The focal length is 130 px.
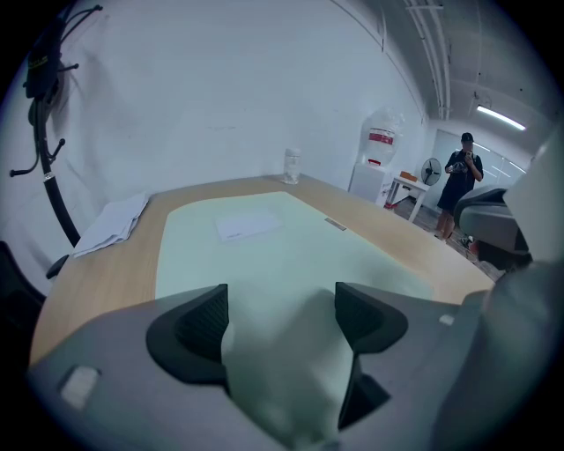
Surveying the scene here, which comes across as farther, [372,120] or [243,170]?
[372,120]

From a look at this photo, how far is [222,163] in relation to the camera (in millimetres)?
528

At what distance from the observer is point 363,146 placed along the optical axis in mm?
912

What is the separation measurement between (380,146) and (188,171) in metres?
1.245

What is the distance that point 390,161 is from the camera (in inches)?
33.58

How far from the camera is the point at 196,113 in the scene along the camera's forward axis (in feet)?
1.212

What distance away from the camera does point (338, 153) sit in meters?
0.852

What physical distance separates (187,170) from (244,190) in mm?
275

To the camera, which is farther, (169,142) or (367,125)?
(367,125)

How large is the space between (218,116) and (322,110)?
23.03 inches

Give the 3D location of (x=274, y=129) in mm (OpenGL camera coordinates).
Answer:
(-45, 449, -568)

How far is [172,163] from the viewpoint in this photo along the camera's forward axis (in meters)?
0.414

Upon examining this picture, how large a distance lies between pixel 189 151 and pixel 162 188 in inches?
7.52

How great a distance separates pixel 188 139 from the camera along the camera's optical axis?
0.406 metres

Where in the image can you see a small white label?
(248, 226)

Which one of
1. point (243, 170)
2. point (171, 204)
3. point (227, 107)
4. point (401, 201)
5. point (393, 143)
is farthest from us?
point (401, 201)

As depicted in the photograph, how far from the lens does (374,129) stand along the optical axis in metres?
0.778

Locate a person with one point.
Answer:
(460, 180)

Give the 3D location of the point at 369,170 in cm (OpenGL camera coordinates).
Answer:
(68.0, 41.2, -90.8)
